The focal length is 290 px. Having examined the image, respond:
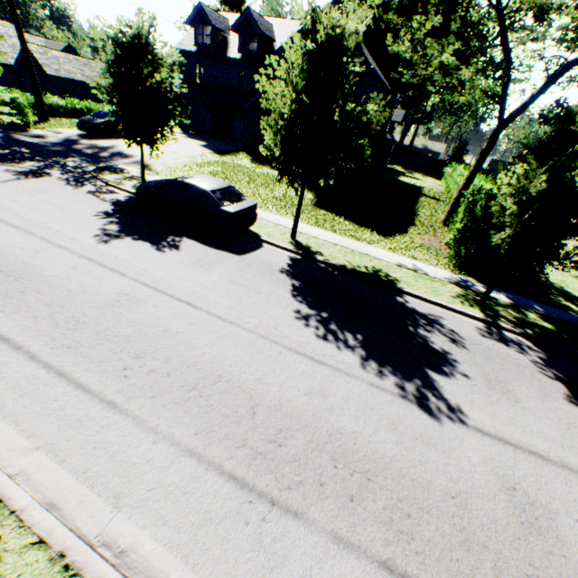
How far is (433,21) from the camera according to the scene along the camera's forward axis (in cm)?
1334

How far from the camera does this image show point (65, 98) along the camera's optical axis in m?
31.3

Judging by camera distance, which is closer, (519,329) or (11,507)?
(11,507)

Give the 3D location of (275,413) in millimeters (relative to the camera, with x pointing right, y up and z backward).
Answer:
(-214, -2026, -4715)

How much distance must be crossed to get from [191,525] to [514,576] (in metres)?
3.86

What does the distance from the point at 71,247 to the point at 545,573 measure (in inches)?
437

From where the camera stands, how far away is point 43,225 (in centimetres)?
874

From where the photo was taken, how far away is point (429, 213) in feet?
60.2

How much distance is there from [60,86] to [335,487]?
143 ft

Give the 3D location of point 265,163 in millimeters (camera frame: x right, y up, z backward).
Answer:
(-1792, 9802, -22484)

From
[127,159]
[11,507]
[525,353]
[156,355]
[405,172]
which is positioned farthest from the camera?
[405,172]

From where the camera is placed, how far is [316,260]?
33.9 feet

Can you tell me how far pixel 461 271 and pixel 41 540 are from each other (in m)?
13.8

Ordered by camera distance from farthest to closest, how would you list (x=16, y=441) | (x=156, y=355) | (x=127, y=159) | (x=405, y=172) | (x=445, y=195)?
(x=405, y=172), (x=445, y=195), (x=127, y=159), (x=156, y=355), (x=16, y=441)

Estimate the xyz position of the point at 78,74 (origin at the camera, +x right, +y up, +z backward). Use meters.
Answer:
(-23.28, 23.68, -31.91)

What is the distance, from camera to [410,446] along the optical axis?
4660 mm

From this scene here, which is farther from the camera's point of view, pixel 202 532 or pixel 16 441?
pixel 16 441

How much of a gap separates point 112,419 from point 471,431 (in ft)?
19.4

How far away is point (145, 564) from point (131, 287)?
5375 mm

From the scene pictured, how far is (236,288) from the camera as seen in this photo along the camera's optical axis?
7.75 m

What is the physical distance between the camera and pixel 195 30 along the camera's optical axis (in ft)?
89.0

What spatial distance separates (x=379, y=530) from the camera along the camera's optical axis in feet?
11.8
